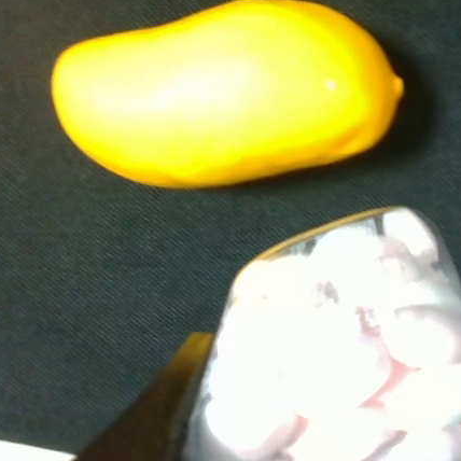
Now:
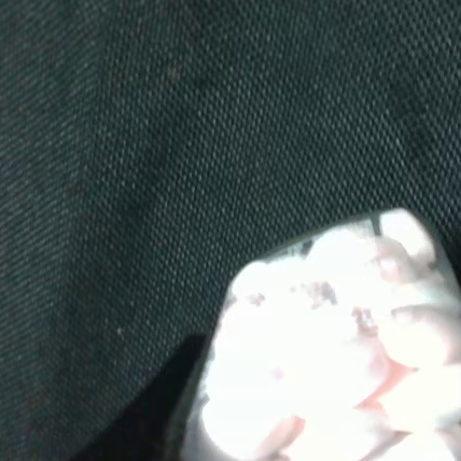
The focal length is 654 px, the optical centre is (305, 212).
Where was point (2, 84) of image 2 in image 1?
out of view
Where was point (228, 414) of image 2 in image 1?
moved
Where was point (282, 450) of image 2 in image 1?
moved
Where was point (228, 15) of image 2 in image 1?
out of view
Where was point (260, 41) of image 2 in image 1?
out of view
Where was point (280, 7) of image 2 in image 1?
out of view
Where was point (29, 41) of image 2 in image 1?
out of view
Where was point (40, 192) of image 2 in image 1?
out of view
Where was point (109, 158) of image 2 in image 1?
out of view
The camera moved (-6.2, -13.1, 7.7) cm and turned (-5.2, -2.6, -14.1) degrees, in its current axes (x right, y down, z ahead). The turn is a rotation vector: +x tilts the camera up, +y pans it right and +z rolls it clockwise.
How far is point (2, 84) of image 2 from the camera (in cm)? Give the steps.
In image 1: out of view, so can't triangulate
Depth by eye ≈ 18.9 cm
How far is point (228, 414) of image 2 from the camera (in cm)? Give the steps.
In image 1: it moved, so can't triangulate
Depth by eye ≈ 8.9 cm
